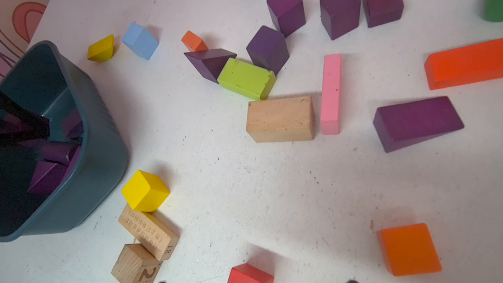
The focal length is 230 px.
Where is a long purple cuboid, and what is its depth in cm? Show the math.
Location: (407, 124)
Edges: (411, 102), (424, 140)
Apparent size = sqrt((424 - 411)^2 + (140 - 102)^2) = 40 px
True size ≈ 3.1 cm
Depth = focal length * true size / apparent size = 230 * 3.1 / 40 = 17.8 cm
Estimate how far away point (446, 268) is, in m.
0.165
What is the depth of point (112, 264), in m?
0.269
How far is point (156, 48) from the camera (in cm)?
34.1
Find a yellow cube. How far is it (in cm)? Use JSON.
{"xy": [146, 191], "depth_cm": 24.0}
